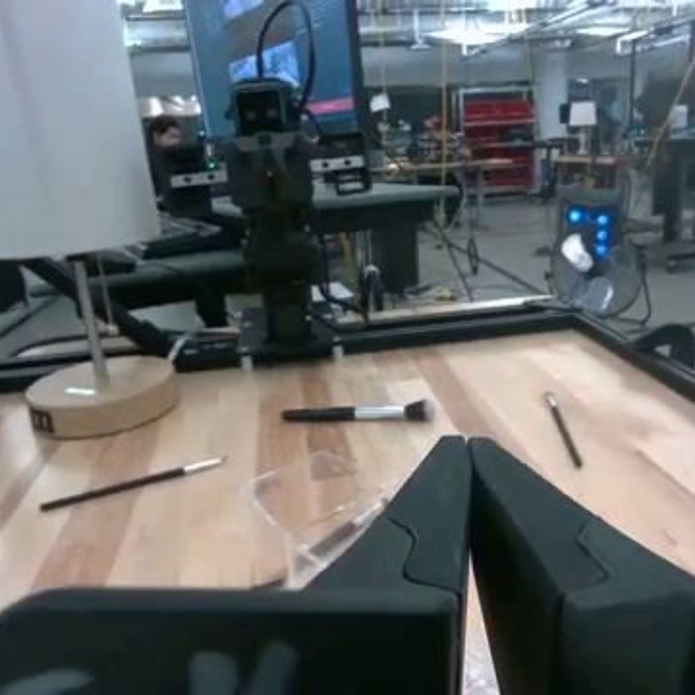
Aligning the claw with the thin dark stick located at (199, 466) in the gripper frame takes 0.180 m to the left and 0.213 m down.
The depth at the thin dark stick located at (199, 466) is 0.512 m.
